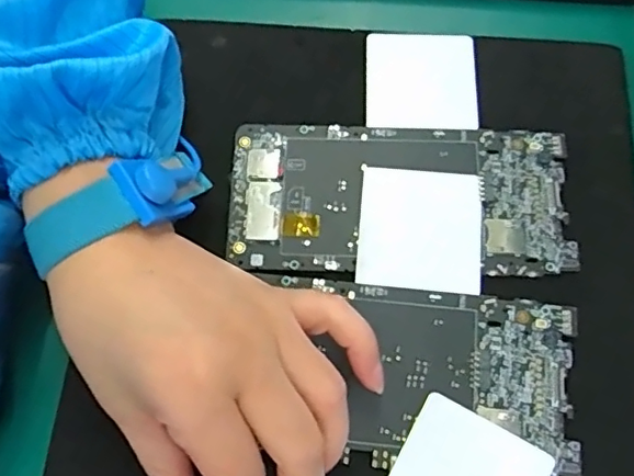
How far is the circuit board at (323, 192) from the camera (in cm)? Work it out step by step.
Opposite edges: (229, 196), (563, 203)
Real size: about 15.4 cm
Size in pixels = sqrt((563 - 229)^2 + (203 - 196)^2) = 334 px
Focal length: about 620 px
Depth = focal length * real size / size in pixels = 620 * 15.4 / 334 = 28.6 cm
